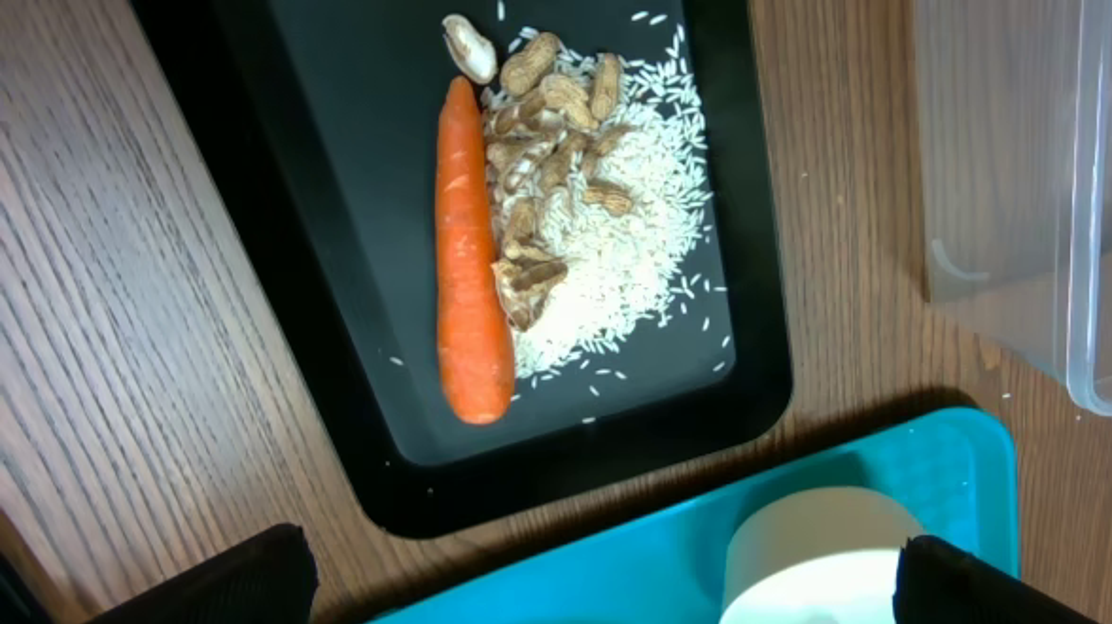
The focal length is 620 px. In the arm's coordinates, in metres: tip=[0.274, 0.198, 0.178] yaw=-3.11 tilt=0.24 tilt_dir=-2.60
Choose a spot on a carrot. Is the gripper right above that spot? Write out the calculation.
Carrot: at (473, 328)
Spot straight below the gripper: (519, 295)
Offset right in the picture: about -0.018 m
Offset up in the picture: about -0.012 m
Picture right, in the arm's axes = (cos(yaw), sin(yaw)) = (cos(-3.11), sin(-3.11)) = (-1.000, -0.032)
Picture up, in the arm's axes = (-sin(yaw), cos(yaw)) = (0.032, -1.000)
Move = offset right * picture right + offset up * picture up = -0.018 * (-1.000, -0.032) + (-0.012) * (0.032, -1.000) = (0.018, 0.013) m
Target = tip + move = (0.274, 0.198) + (0.018, 0.013) = (0.292, 0.211) m
Length of the move = sqrt(0.018^2 + 0.013^2) = 0.022 m
Lined up (within 0.02 m)? 0.022 >= 0.02, so no
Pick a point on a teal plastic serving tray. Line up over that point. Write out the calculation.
Teal plastic serving tray: at (615, 598)
Spot straight below the gripper: (519, 295)
Offset right in the picture: about 0.047 m
Offset up in the picture: about -0.182 m
Picture right, in the arm's axes = (cos(yaw), sin(yaw)) = (cos(-3.11), sin(-3.11)) = (-1.000, -0.032)
Picture up, in the arm's axes = (-sin(yaw), cos(yaw)) = (0.032, -1.000)
Move = offset right * picture right + offset up * picture up = 0.047 * (-1.000, -0.032) + (-0.182) * (0.032, -1.000) = (-0.053, 0.180) m
Target = tip + move = (0.274, 0.198) + (-0.053, 0.180) = (0.221, 0.378) m
Length of the move = sqrt((-0.053)^2 + 0.180^2) = 0.188 m
Lined up already (within 0.02 m)? 0.188 >= 0.02, so no
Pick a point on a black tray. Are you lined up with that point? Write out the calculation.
Black tray: at (309, 78)
Spot straight below the gripper: (519, 295)
Offset right in the picture: about -0.073 m
Offset up in the picture: about 0.079 m
Picture right, in the arm's axes = (cos(yaw), sin(yaw)) = (cos(-3.11), sin(-3.11)) = (-1.000, -0.032)
Picture up, in the arm's axes = (-sin(yaw), cos(yaw)) = (0.032, -1.000)
Move = offset right * picture right + offset up * picture up = -0.073 * (-1.000, -0.032) + 0.079 * (0.032, -1.000) = (0.076, -0.077) m
Target = tip + move = (0.274, 0.198) + (0.076, -0.077) = (0.350, 0.121) m
Length of the move = sqrt(0.076^2 + (-0.077)^2) = 0.108 m
Lined up (within 0.02 m)? 0.108 >= 0.02, so no
